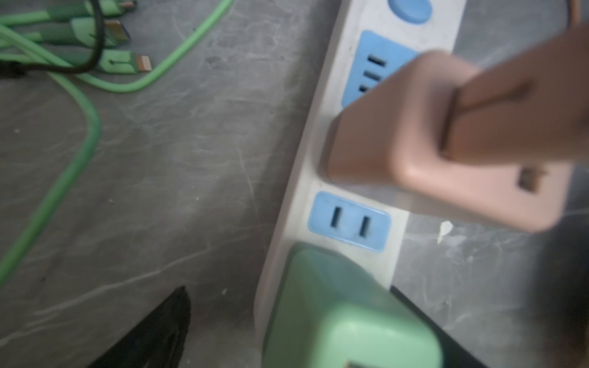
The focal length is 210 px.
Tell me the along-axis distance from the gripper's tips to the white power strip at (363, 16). It's 2 in.
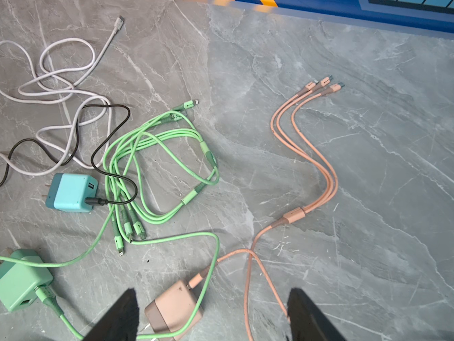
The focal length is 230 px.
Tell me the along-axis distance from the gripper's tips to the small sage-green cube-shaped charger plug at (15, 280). It's 4 in.
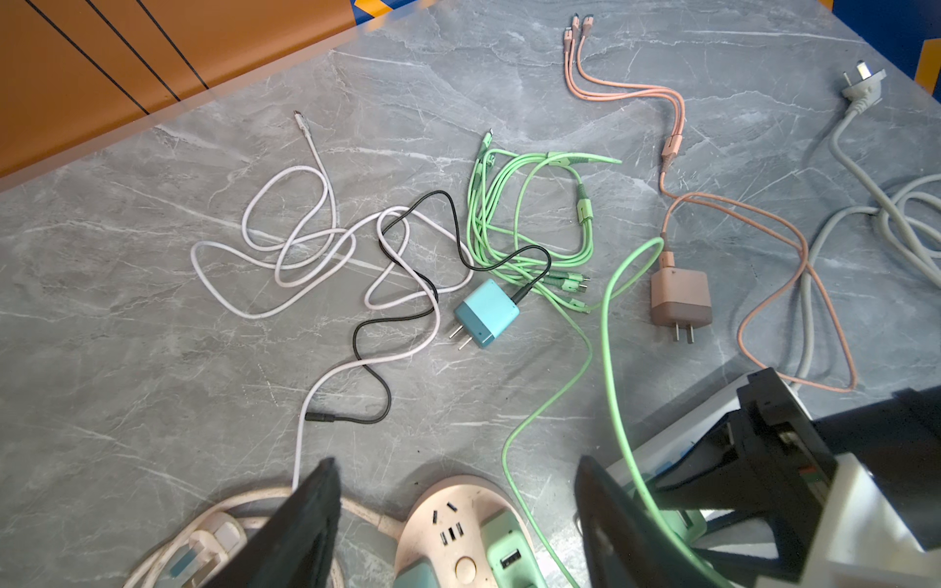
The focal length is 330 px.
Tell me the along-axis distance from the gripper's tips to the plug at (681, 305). It's 7 in.
